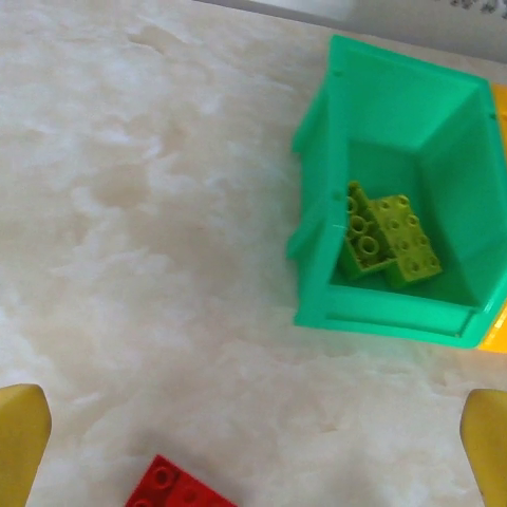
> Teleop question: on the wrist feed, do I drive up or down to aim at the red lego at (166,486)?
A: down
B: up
A
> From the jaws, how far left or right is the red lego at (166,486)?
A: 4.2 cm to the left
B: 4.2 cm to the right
A
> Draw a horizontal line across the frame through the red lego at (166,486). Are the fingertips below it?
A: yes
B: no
B
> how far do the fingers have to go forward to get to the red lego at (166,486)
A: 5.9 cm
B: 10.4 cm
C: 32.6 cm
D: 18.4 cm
A
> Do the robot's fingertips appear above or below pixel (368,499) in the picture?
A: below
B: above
B
